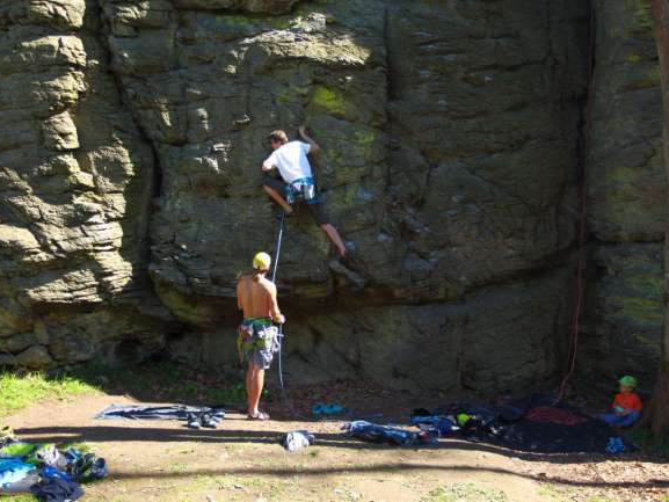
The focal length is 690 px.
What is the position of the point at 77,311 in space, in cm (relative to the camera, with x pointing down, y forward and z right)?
(87, 1003, -373)

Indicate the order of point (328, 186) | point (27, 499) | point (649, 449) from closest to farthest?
1. point (27, 499)
2. point (649, 449)
3. point (328, 186)

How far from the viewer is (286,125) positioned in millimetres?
10029

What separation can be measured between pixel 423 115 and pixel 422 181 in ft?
3.32

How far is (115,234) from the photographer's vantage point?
1006 cm

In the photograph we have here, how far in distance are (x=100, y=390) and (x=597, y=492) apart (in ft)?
21.5

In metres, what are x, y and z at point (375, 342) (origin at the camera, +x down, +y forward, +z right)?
(1.42, 10.70, 0.63)

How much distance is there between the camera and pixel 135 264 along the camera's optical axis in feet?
33.7

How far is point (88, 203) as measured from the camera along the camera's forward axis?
32.3 feet

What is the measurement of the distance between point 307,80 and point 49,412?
5.68 metres

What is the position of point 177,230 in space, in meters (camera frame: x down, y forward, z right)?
(-0.31, 10.21, -2.31)

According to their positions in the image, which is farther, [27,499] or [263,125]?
[263,125]

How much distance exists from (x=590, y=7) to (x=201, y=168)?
271 inches

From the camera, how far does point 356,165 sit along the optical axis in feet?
33.3

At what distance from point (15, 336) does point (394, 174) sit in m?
6.06

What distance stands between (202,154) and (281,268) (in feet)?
6.58

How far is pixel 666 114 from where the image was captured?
8315 millimetres

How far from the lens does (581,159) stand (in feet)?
37.6

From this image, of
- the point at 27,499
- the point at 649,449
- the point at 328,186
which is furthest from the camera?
the point at 328,186

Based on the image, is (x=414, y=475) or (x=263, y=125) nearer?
(x=414, y=475)

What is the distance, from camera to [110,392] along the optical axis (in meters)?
9.73

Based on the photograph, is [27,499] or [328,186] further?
[328,186]

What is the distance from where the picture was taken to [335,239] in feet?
32.6
